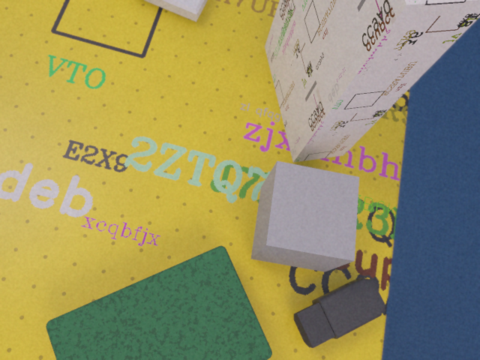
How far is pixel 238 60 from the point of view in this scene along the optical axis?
32.3cm

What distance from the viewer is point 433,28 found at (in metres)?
0.173

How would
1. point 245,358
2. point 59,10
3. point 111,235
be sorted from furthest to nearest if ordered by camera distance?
point 59,10 → point 111,235 → point 245,358

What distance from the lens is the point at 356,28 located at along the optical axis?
0.191 m

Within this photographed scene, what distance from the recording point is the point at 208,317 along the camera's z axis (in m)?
0.236

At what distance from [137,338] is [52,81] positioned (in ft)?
0.595

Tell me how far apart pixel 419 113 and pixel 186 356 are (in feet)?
4.118

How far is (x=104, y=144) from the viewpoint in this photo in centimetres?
28.7

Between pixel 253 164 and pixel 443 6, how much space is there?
0.530ft

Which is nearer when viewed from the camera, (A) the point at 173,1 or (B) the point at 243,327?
(B) the point at 243,327

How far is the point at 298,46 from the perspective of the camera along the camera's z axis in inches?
10.31

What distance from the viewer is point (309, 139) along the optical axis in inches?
10.45

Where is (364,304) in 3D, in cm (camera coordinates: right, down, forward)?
(7.4, 7.5, 26.0)

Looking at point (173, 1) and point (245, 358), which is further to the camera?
point (173, 1)

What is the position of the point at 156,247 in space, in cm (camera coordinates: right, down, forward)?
(-5.2, 4.2, 27.0)

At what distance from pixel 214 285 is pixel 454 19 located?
0.564 ft

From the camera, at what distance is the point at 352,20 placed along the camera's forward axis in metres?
0.193
